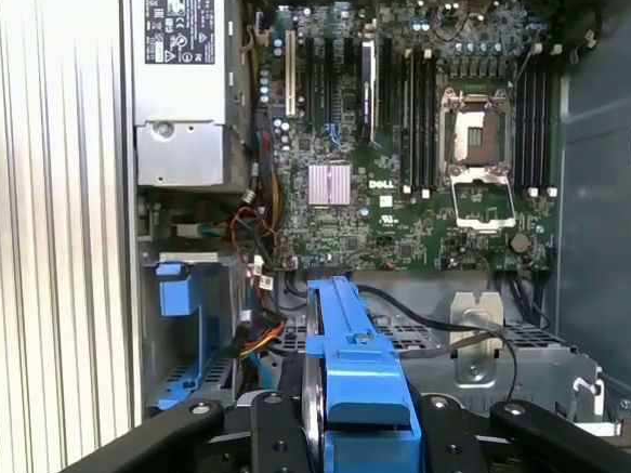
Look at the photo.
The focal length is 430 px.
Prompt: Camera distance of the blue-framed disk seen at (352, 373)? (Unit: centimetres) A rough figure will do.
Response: 10

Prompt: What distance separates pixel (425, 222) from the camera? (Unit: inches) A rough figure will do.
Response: 18

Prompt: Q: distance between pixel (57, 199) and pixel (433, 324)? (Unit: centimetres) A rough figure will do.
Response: 33

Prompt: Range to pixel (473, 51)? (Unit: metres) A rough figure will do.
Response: 0.46

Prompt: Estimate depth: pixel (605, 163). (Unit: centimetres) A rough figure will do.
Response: 40

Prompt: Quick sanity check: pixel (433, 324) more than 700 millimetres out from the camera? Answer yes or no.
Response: No

